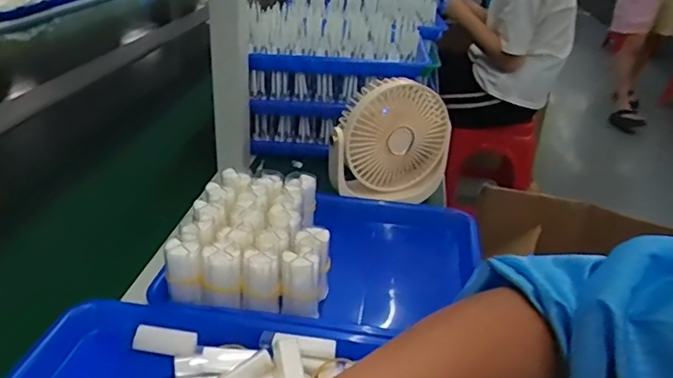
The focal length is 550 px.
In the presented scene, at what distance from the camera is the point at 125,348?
0.50m

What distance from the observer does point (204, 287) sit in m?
0.52

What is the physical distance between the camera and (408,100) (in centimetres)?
71.5

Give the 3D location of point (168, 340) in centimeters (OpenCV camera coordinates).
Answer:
(-15.2, 13.7, 49.9)

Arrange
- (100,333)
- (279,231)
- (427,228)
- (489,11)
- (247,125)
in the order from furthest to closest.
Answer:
(489,11) → (247,125) → (427,228) → (279,231) → (100,333)

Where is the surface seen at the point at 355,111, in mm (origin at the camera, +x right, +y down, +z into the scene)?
(24, -95, 677)

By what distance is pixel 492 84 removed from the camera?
71.27 inches

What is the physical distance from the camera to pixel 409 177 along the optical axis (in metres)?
0.78

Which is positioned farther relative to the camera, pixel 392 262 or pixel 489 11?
pixel 489 11

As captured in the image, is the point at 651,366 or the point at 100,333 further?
the point at 100,333

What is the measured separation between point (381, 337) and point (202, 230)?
20.4 cm

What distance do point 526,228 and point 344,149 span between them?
40.4 centimetres

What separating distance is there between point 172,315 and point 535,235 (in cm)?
61.8

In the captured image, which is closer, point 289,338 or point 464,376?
point 464,376

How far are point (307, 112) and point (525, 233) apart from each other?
424mm

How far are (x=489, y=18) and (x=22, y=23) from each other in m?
1.39

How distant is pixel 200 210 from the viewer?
22.99 inches

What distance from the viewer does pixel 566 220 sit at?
907 mm

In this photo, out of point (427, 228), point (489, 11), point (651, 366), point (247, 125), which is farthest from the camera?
point (489, 11)

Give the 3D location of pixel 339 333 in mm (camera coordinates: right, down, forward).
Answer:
(3, 129, 493)

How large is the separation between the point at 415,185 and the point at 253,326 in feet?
1.14

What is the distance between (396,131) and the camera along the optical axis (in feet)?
2.30

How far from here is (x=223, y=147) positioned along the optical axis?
0.80 meters
